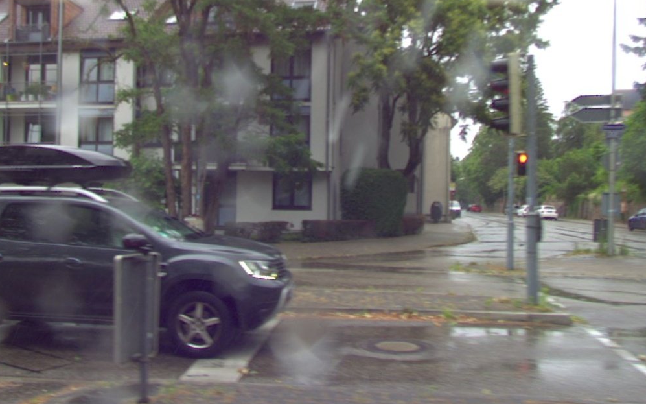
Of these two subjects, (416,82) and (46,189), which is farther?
(416,82)

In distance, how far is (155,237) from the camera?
639cm

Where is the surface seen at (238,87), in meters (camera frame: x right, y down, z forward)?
(-3.21, -4.17, 24.05)

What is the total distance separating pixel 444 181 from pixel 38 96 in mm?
31729

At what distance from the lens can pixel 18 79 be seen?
2946 cm

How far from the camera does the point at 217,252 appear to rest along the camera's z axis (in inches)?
246

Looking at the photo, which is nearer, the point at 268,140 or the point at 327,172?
the point at 268,140

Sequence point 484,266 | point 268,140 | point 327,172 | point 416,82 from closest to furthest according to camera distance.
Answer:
point 484,266 → point 268,140 → point 416,82 → point 327,172

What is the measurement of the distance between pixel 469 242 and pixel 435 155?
21858mm

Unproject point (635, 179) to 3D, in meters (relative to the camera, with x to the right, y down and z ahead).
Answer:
(23.83, -1.71, 53.34)

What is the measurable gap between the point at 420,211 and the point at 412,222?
21.7 feet

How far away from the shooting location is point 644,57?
49027 mm

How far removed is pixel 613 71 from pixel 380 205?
948 centimetres

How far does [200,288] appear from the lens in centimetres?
649

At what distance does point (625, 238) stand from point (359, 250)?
27.3ft

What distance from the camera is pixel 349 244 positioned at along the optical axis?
2509 cm

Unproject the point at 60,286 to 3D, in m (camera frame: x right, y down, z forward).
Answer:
(-2.64, 0.83, 6.25)

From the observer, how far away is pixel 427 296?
32.6 ft

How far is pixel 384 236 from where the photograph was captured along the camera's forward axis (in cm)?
2745

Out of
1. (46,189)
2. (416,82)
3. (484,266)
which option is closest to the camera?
(46,189)

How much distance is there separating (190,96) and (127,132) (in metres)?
3.55

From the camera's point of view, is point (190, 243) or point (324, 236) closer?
point (190, 243)

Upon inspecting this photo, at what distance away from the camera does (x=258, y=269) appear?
650 centimetres
